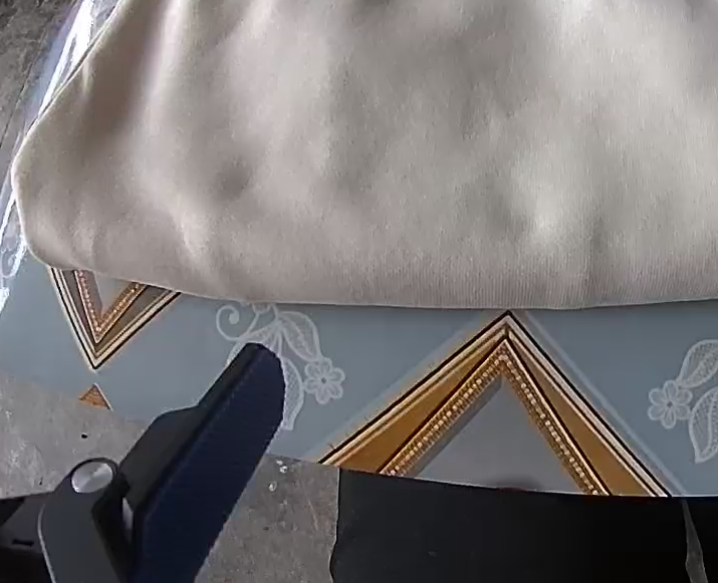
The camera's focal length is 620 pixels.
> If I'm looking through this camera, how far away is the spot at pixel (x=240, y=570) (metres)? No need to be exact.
0.67
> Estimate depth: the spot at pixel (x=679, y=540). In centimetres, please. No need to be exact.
23
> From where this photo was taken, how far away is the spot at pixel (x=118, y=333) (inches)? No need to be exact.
9
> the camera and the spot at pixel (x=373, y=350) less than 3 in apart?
No.
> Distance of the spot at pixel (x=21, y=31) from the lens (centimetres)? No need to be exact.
108
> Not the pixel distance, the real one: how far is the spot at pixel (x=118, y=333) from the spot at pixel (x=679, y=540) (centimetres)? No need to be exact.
24
